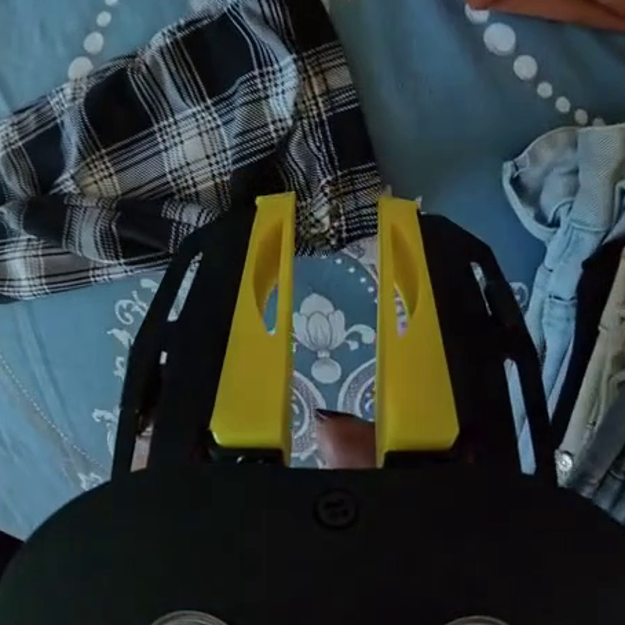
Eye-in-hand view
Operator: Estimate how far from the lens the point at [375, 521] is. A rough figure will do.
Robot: 0.05 meters
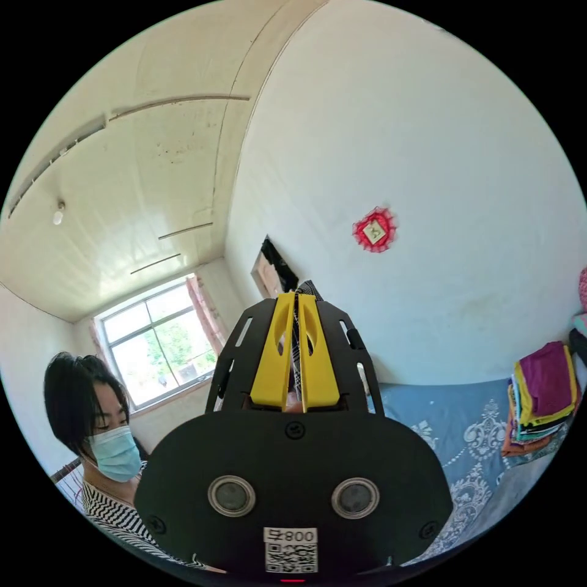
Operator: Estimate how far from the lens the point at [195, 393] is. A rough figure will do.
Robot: 3.22 meters
